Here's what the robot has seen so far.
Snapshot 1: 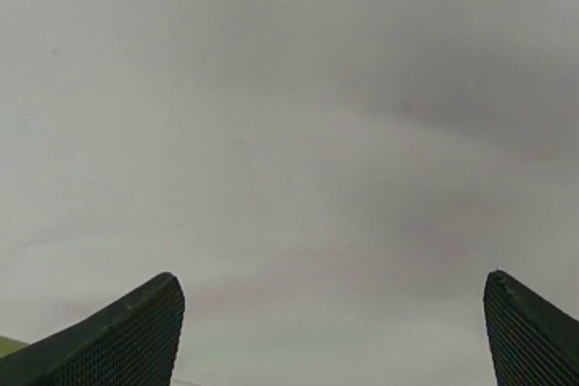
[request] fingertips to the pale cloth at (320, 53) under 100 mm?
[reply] yes
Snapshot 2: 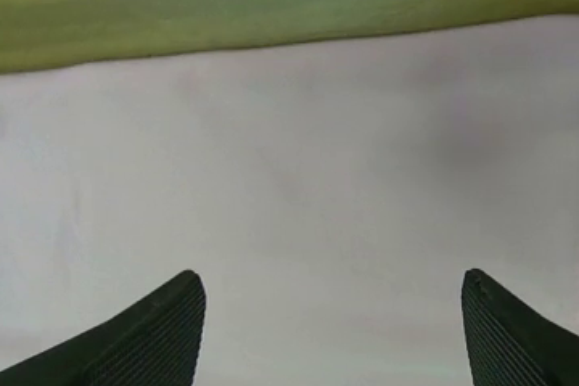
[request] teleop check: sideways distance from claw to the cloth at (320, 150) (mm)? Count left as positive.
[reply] 5
